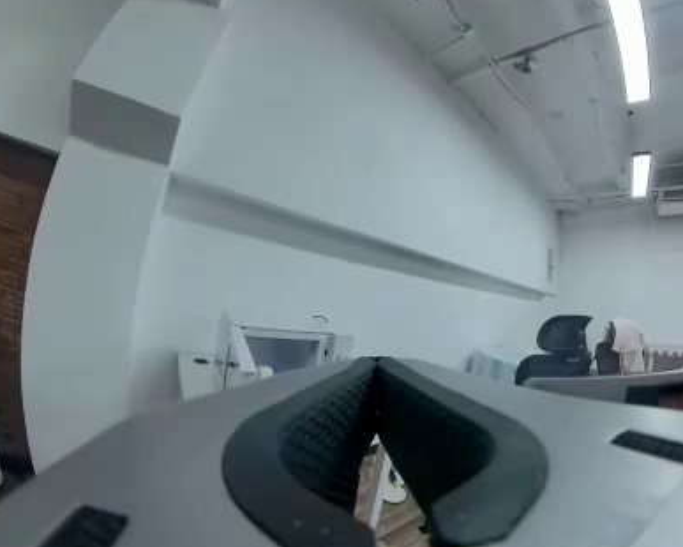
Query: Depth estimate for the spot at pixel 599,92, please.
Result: 1.54 metres
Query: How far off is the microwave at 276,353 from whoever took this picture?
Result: 0.90 metres
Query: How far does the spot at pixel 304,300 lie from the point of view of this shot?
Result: 1.39 metres
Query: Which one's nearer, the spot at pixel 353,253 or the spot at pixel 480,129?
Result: The spot at pixel 353,253
